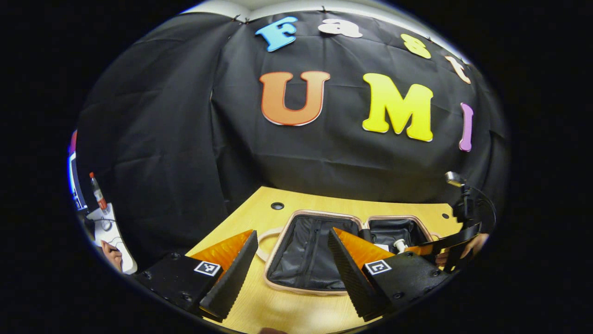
| estimated depth of the spot at pixel column 266, row 174 | 0.66 metres. |
| Euclidean distance the spot at pixel column 282, row 162 to the spot at pixel column 266, row 174 | 0.11 metres. |
| the spot at pixel column 324, row 75 → the spot at pixel column 355, row 268 length | 0.64 metres. |
| which farther the spot at pixel column 324, row 75 or the spot at pixel column 321, row 194 | The spot at pixel column 321, row 194. |
| the spot at pixel column 275, row 68 camera depth | 0.49 metres. |
| larger camera distance the spot at pixel column 282, row 162 or the spot at pixel column 394, row 236 | The spot at pixel column 282, row 162. |
| distance from camera to the spot at pixel column 355, row 268 | 0.07 metres. |
| real distance the spot at pixel column 394, row 236 to the spot at pixel column 321, row 194 | 0.37 metres. |
